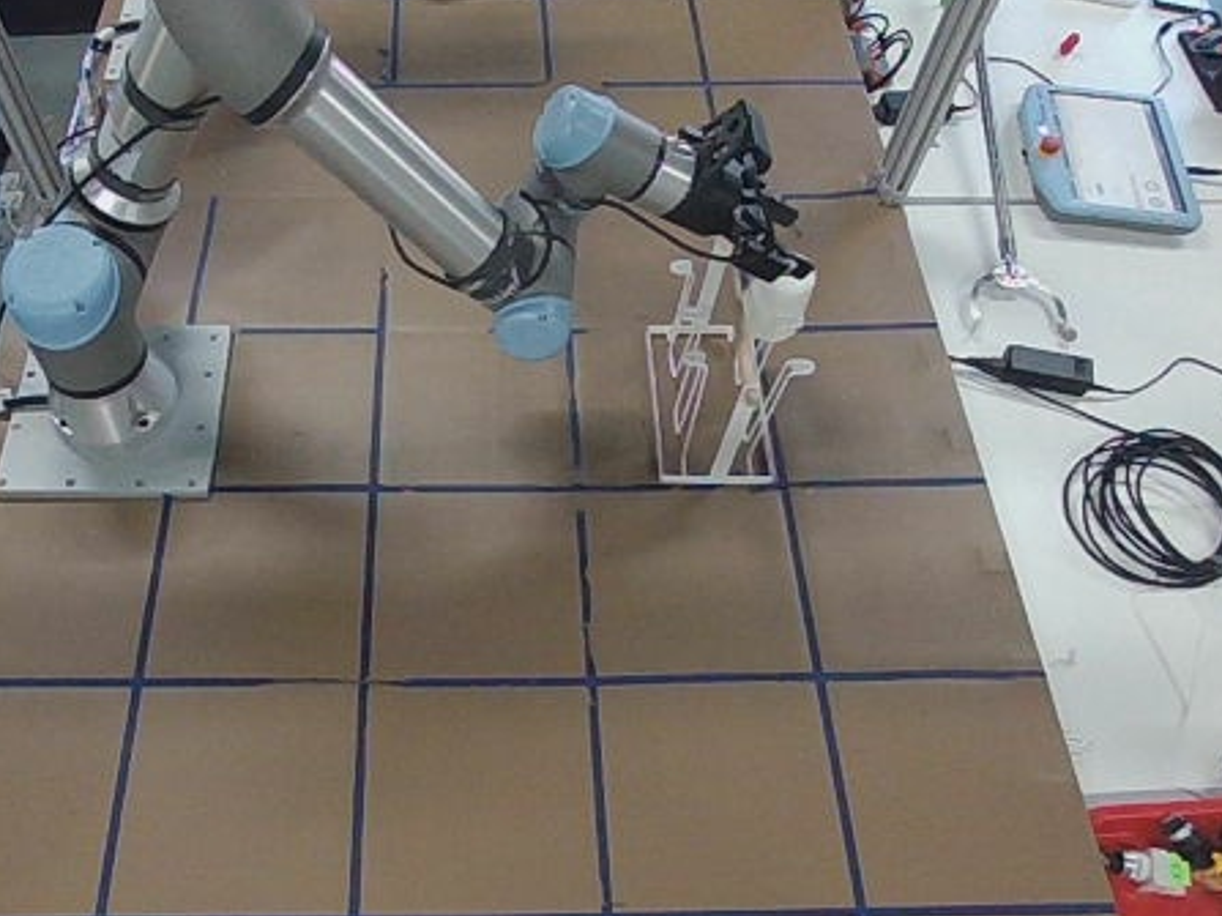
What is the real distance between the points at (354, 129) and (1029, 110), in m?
1.256
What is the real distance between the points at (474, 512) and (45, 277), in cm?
51.6
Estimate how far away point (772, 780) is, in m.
1.005
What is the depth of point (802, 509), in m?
1.158
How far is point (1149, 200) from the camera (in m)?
1.462
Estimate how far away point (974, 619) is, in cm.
108.7
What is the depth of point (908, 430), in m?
1.214
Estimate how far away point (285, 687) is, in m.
1.058
